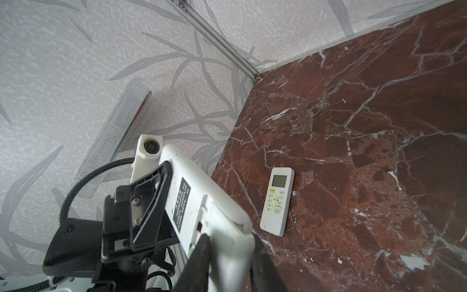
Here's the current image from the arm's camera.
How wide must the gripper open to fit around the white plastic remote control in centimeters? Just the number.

5.2

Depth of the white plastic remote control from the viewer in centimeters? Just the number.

34.2

